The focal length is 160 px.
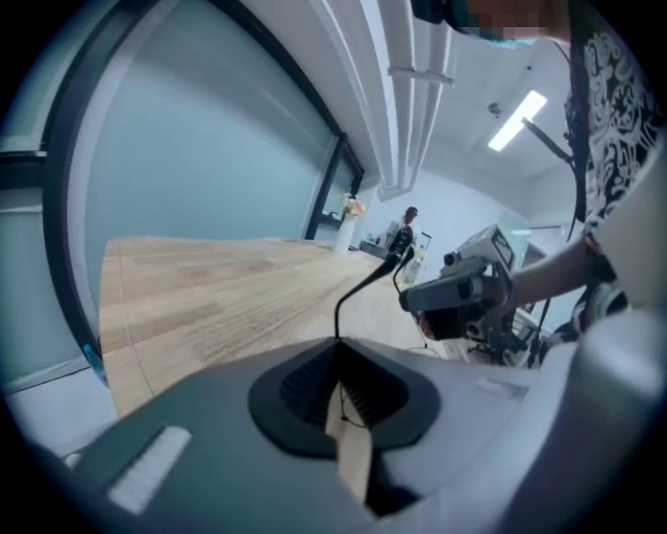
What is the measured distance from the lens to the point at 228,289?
9.59 inches

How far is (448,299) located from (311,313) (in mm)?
215

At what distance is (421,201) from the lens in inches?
119.06

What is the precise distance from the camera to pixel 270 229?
46.38 inches

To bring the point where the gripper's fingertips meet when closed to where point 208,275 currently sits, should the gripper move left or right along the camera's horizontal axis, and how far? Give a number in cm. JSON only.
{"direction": "left", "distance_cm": 25.3}

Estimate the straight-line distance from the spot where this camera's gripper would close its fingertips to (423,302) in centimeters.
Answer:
9.4

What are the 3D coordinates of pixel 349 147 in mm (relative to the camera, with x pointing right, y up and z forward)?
(152, 1343, 1613)

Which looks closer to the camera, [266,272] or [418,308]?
[418,308]

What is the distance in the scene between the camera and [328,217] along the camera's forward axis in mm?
1948

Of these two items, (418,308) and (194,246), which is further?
(194,246)

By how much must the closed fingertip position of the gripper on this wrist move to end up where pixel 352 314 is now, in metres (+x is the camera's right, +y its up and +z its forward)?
(0.026, -0.057, 0.208)

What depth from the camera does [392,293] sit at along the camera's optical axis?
54.4 centimetres

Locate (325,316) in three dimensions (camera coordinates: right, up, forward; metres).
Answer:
(-0.020, -0.101, 0.280)

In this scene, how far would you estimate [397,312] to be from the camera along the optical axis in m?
0.402

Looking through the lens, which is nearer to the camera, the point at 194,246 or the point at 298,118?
the point at 194,246

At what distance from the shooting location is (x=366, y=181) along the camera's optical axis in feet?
7.494

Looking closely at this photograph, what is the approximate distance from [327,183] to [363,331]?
1.492m

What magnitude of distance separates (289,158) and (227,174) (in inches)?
20.15

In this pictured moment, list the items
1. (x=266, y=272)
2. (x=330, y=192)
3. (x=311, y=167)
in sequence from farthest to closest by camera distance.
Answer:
(x=330, y=192) > (x=311, y=167) > (x=266, y=272)

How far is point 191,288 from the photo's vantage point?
201 millimetres

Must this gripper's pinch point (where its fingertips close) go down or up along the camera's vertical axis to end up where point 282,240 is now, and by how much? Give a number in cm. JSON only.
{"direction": "up", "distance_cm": 15.9}

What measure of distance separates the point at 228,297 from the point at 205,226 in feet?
2.449

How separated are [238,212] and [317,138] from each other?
3.139 feet

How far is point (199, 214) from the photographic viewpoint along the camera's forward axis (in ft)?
2.083

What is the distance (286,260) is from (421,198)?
348.5cm

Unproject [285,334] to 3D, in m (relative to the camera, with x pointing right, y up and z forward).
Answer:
(-0.072, -0.102, 0.203)

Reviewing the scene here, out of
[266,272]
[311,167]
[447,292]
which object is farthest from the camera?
[311,167]
